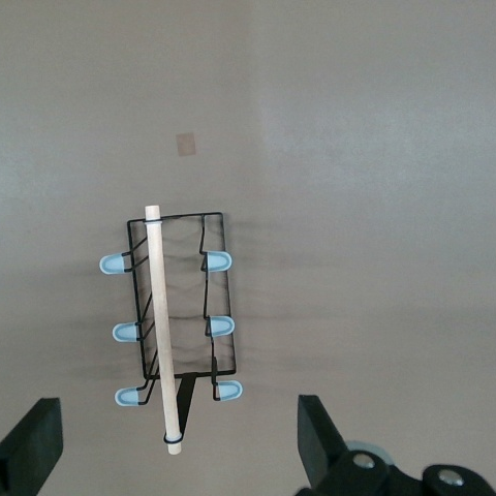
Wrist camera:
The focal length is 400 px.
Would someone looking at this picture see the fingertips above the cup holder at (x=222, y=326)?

No.

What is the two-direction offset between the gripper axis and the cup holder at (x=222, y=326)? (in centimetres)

Shift 2.6 cm right and 3.6 cm down.

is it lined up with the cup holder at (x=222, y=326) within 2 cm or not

no

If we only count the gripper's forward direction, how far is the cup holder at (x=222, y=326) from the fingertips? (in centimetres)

Estimated 24.8 cm.

